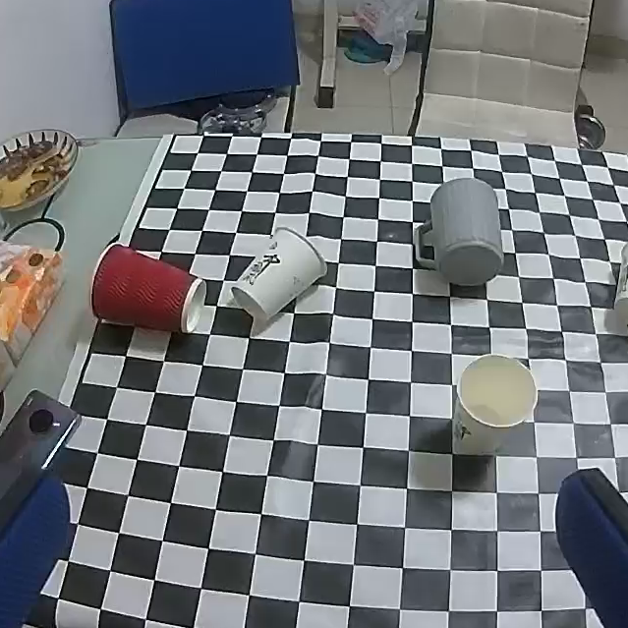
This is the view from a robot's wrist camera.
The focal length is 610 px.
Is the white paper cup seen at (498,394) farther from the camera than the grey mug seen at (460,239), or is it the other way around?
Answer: the grey mug
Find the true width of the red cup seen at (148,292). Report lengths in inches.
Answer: 3.0 in
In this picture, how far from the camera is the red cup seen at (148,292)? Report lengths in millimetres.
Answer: 624 mm
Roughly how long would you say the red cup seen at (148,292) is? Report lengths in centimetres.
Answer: 12.1 cm
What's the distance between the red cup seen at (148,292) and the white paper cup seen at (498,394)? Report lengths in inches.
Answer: 14.5 in
